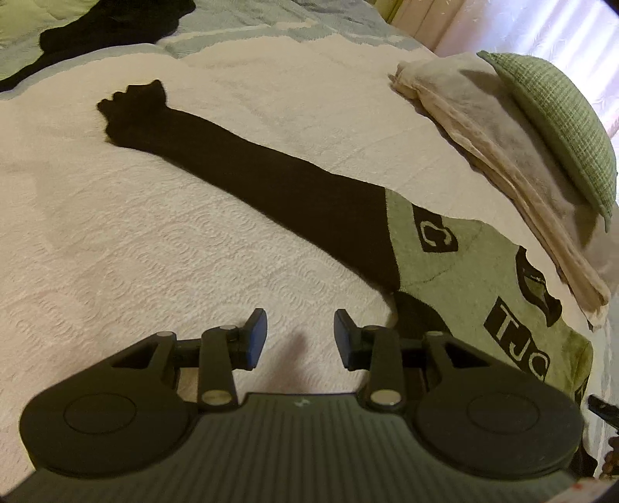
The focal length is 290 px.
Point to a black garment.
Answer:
(112, 27)

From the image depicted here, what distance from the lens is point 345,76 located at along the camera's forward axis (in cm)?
44.4

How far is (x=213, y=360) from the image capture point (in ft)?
0.26

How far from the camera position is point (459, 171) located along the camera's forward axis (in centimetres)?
41.4

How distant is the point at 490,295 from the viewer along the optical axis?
0.28 metres

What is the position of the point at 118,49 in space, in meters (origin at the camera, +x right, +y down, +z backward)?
(-0.281, -0.299, -0.283)

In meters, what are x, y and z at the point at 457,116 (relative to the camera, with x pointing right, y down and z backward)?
(0.300, -0.259, -0.461)

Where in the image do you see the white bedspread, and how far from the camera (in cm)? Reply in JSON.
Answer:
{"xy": [135, 240], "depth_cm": 16.7}

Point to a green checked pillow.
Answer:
(553, 115)

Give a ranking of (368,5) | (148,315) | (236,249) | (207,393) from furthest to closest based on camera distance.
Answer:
(368,5) > (236,249) > (148,315) > (207,393)

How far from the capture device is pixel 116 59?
268mm

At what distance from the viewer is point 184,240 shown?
0.18 m

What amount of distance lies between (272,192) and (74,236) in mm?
161

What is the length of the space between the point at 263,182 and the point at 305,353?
143mm

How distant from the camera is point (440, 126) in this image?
19.53 inches

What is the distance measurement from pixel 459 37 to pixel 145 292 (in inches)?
71.84

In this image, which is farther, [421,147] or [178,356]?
[421,147]

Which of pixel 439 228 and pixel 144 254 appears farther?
pixel 439 228

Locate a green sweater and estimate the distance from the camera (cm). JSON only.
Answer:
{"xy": [460, 271], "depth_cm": 27.7}

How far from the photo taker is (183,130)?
236mm

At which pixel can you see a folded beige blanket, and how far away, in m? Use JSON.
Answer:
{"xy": [503, 154], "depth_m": 0.437}

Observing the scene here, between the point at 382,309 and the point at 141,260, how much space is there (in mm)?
179
